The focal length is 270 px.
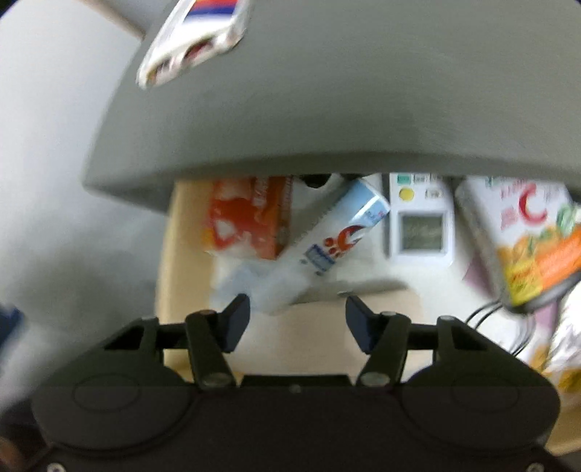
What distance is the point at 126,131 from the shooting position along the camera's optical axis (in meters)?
0.123

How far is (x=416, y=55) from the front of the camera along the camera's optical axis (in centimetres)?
6.2

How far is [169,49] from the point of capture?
0.362 feet

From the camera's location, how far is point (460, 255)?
16.9cm

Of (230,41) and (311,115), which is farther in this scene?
(230,41)

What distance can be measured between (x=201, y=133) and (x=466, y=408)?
120mm

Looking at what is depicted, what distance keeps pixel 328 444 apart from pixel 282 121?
0.086 metres

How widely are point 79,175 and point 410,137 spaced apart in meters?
0.365

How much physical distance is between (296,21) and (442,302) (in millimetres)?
192

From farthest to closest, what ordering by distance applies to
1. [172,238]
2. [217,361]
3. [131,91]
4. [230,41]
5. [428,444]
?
1. [172,238]
2. [131,91]
3. [230,41]
4. [217,361]
5. [428,444]

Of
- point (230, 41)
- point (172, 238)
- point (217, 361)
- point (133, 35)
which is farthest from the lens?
point (133, 35)

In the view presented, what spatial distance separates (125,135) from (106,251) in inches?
10.33

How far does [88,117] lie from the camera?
24.4 cm

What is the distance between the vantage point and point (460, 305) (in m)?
0.167

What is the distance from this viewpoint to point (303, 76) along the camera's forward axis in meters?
0.077

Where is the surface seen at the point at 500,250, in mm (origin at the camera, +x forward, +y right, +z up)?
(110, 106, -7)

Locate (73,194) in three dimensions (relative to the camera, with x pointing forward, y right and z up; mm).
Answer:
(249, -284, 53)

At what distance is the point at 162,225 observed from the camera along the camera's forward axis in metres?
0.397

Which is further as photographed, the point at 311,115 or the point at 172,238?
the point at 172,238

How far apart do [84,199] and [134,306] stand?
185 millimetres

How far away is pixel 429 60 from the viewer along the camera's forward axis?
61 mm

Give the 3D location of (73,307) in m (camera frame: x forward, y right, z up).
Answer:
(0.260, -0.304, -0.097)

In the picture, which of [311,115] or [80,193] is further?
[80,193]
